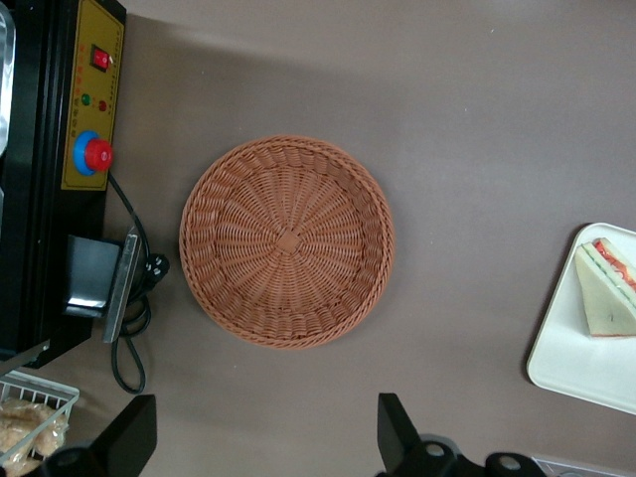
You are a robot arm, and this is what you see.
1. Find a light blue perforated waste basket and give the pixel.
No light blue perforated waste basket in view, so I can't say.
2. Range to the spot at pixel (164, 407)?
Seen from the camera, the spot at pixel (164, 407) lies at a depth of 60.4 cm.
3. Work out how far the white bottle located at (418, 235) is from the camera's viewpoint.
I can't answer that: there isn't a white bottle in the photo.
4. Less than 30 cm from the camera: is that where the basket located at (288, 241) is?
no
